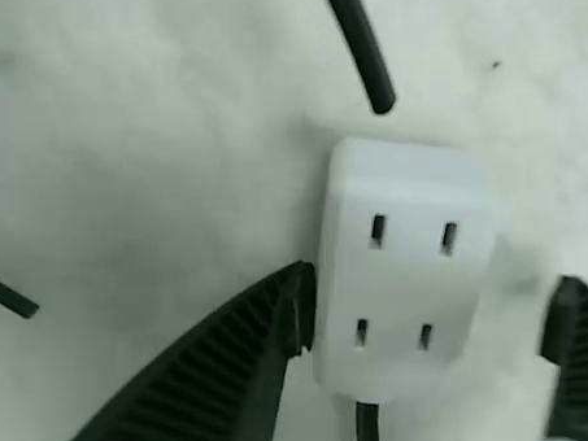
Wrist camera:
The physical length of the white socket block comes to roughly 6 cm.
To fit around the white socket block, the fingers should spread 4 cm.
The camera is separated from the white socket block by 13 cm.
